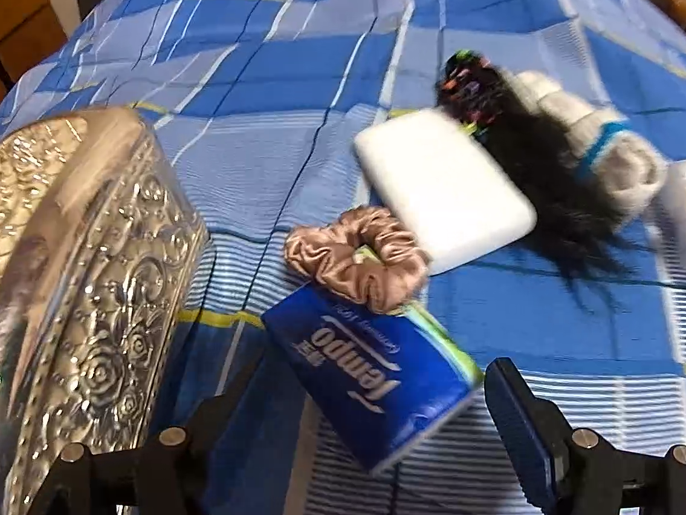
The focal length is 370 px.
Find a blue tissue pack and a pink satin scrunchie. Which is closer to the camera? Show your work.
Blue tissue pack: at (375, 378), depth ~ 12.2 cm
Pink satin scrunchie: at (356, 257), depth ~ 14.6 cm
Compare the depths: 12.2 < 14.6
Closer: blue tissue pack
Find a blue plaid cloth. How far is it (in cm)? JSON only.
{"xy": [320, 21], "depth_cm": 38.6}
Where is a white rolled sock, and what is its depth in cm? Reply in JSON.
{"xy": [592, 136], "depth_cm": 15.5}
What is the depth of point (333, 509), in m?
0.118
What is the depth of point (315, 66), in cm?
27.4
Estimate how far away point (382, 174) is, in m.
0.183
